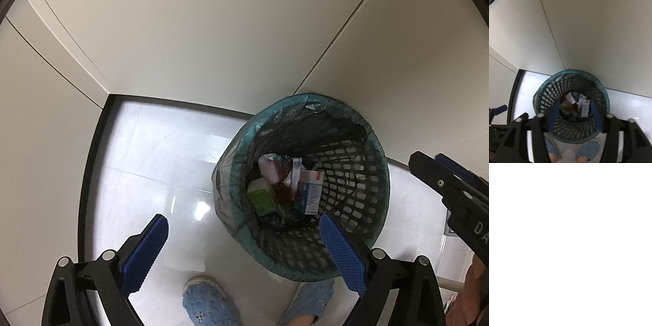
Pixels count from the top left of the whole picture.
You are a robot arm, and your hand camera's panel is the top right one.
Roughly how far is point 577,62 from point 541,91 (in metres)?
0.174

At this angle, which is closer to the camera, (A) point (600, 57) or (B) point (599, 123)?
(B) point (599, 123)

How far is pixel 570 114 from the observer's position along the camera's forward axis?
451 millimetres

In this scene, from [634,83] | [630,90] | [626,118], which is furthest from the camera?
[626,118]

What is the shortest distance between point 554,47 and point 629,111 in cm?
61.9

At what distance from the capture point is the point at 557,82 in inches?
12.56

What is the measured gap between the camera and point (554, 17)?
0.103 meters

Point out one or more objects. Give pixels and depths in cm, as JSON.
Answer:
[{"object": "basket", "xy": [551, 91], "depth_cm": 35.2}, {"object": "green carton", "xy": [566, 108], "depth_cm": 45.8}]

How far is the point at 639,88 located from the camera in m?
0.266

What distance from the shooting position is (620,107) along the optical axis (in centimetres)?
44.4

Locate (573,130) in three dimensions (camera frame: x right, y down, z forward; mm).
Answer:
(11, 226, 309)

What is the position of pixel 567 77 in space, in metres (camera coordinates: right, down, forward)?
(-0.014, -0.016, 0.320)

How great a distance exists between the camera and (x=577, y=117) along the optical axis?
44.2 centimetres

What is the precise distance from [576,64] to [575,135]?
0.904ft

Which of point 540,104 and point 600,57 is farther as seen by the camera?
point 540,104

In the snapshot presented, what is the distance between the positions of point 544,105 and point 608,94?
412mm

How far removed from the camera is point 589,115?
1.307 ft

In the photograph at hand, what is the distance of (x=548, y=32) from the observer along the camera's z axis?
14.5 cm
